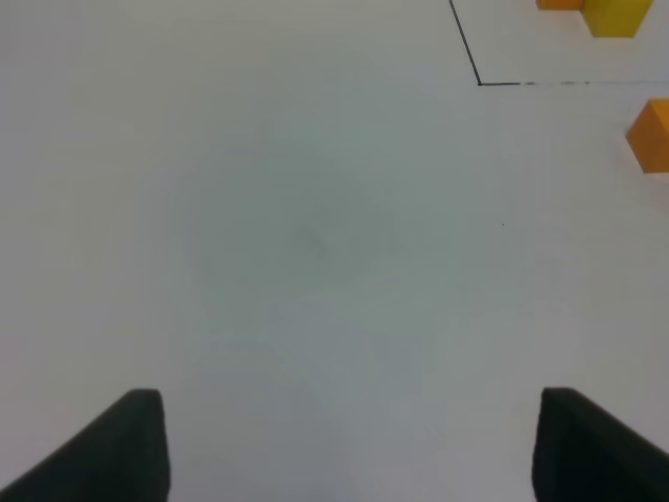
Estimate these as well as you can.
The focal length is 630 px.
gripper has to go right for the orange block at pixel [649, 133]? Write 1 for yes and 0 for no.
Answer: 1
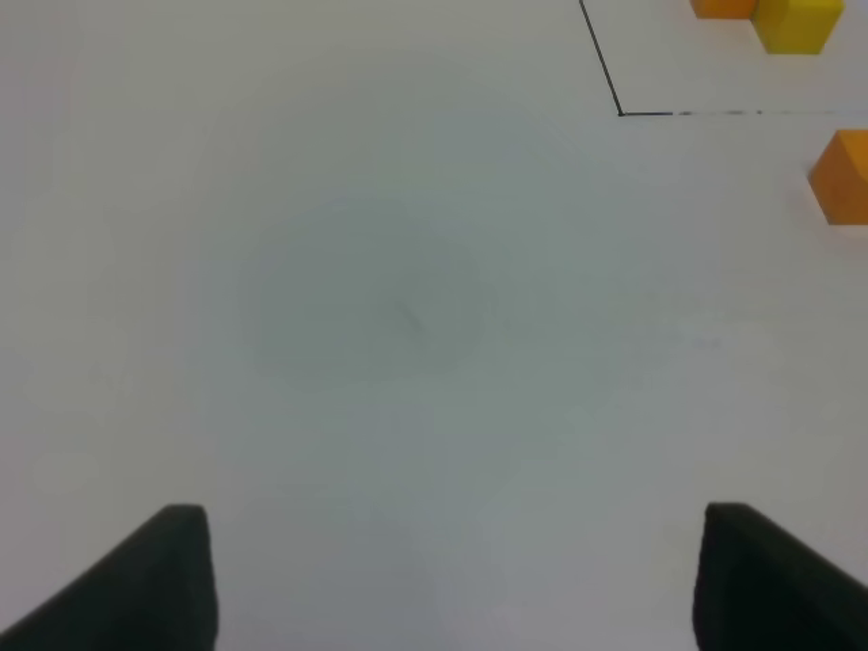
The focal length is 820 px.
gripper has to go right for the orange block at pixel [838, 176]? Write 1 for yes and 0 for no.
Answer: 1
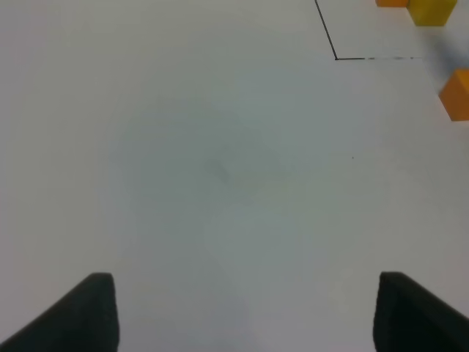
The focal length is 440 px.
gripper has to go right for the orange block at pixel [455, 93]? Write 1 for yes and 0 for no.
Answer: 1
